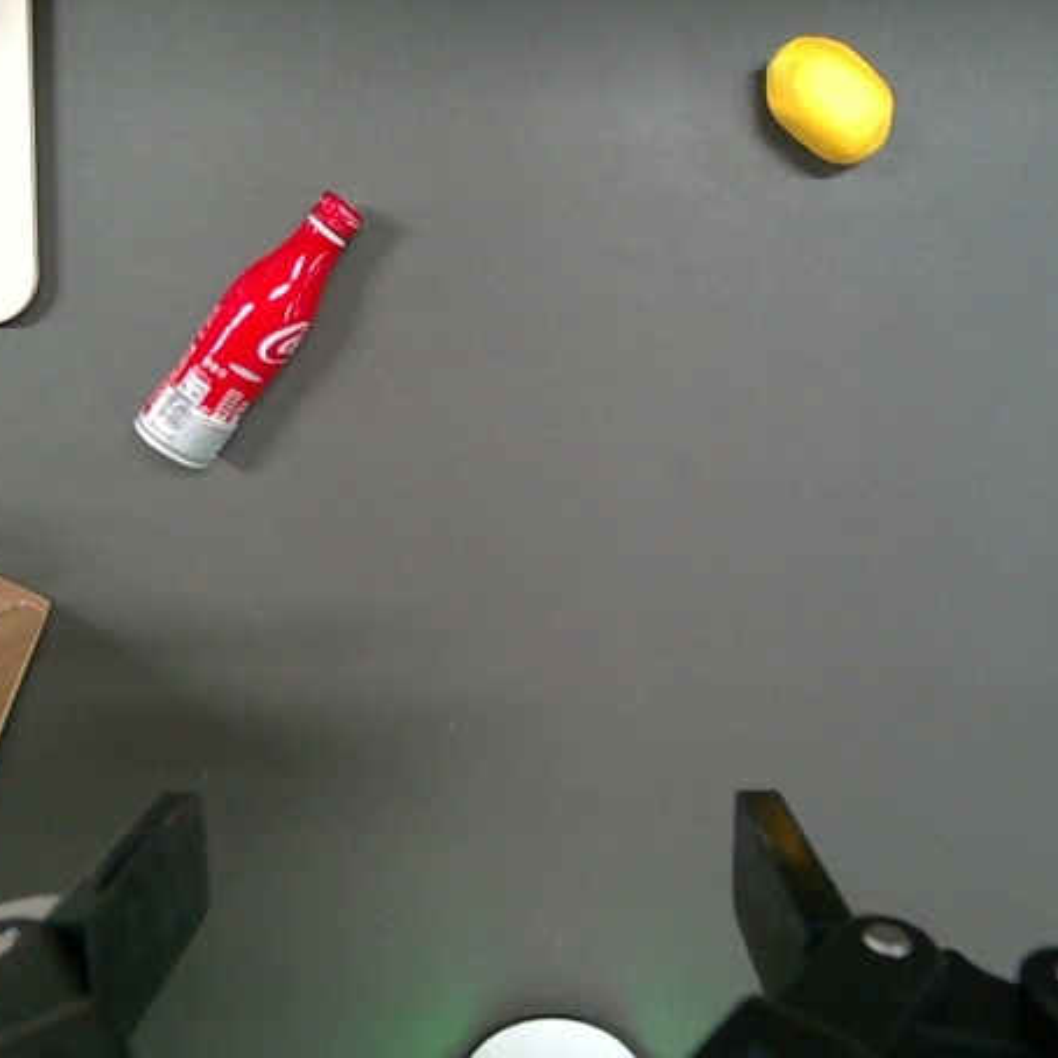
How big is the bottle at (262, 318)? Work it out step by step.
Actual size: about 18.6 cm
Edge pixels: (165, 453), (347, 202)
Apparent size = sqrt((347 - 165)^2 + (453 - 202)^2) = 310 px
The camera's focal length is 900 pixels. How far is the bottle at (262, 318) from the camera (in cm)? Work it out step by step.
Depth = focal length * actual size / apparent size = 900 * 18.6 / 310 = 54.0 cm
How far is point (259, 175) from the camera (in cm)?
56.0
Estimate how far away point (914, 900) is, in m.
0.643
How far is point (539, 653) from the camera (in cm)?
61.2
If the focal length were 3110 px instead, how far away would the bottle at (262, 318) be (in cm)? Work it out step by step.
Depth = focal length * actual size / apparent size = 3110 * 18.6 / 310 = 186.6 cm
